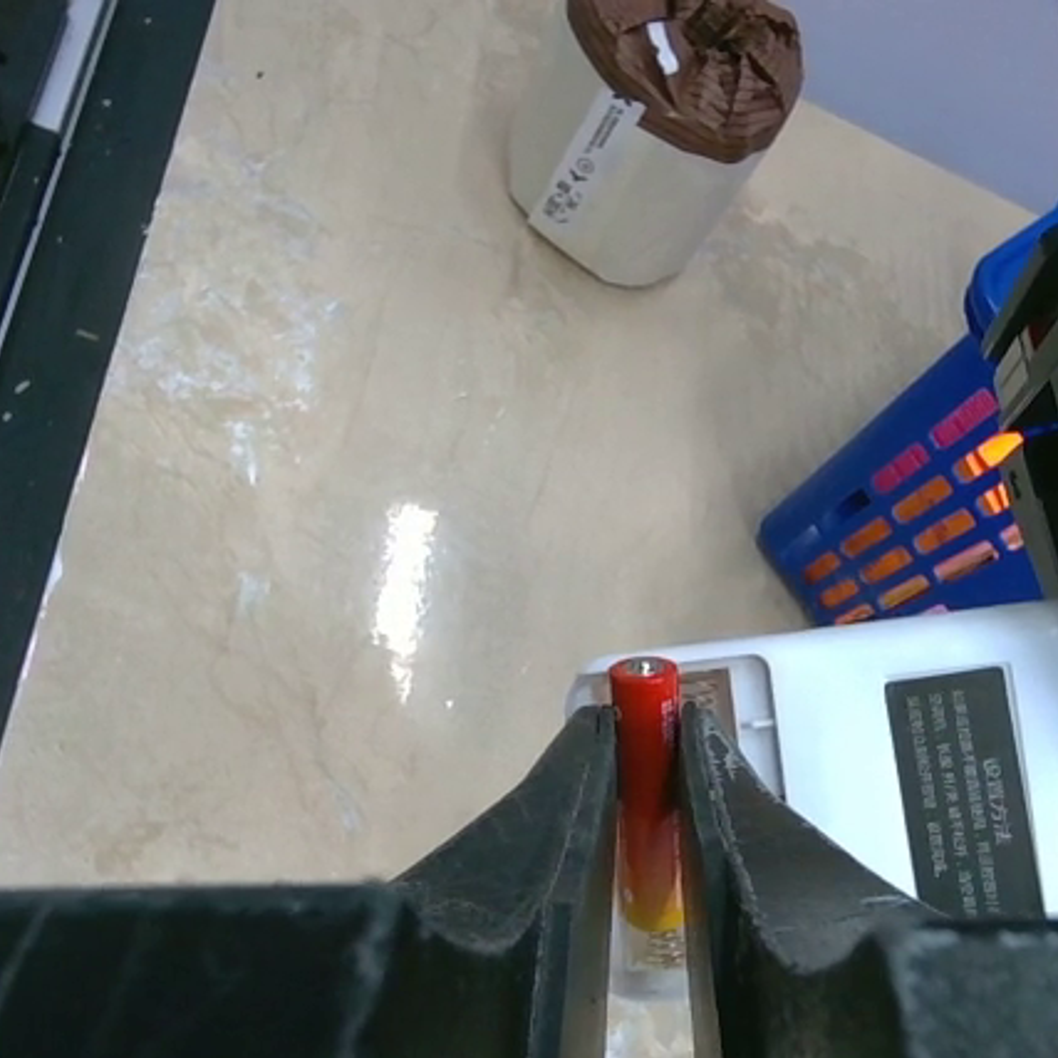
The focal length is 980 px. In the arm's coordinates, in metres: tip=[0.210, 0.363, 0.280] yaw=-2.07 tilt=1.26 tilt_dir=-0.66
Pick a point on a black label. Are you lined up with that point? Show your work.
Black label: at (960, 761)
Where the gripper would land if lowered vertically: (335, 867)
Gap right in the image ≈ 0.036 m
Gap up in the image ≈ -0.007 m (measured in the arm's xy plane; from this camera angle, the point appears above the landing spot)
Image right, in the arm's axes = (cos(yaw), sin(yaw)) = (cos(-2.07), sin(-2.07)) = (-0.479, -0.878)
Image up, in the arm's axes = (-sin(yaw), cos(yaw)) = (0.878, -0.479)
Move = gap right * image right + gap up * image up = 0.036 * (-0.479, -0.878) + (-0.007) * (0.878, -0.479) = (-0.023, -0.028) m
New position = tip + move = (0.210, 0.363) + (-0.023, -0.028) = (0.187, 0.335) m
Length of the move = sqrt((-0.023)^2 + (-0.028)^2) = 0.036 m
Lined up (within 0.02 m)? 0.036 >= 0.02, so no
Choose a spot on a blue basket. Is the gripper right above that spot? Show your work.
Blue basket: at (898, 526)
Where the gripper would land if lowered vertically: (335, 867)
Gap right in the image ≈ 0.200 m
Gap up in the image ≈ 0.143 m
Image right, in the arm's axes = (cos(yaw), sin(yaw)) = (cos(-2.07), sin(-2.07)) = (-0.479, -0.878)
Image up, in the arm's axes = (-sin(yaw), cos(yaw)) = (0.878, -0.479)
Move = gap right * image right + gap up * image up = 0.200 * (-0.479, -0.878) + 0.143 * (0.878, -0.479) = (0.030, -0.244) m
New position = tip + move = (0.210, 0.363) + (0.030, -0.244) = (0.240, 0.119) m
Length of the move = sqrt(0.030^2 + (-0.244)^2) = 0.246 m
Lined up (within 0.02 m)? 0.246 >= 0.02, so no
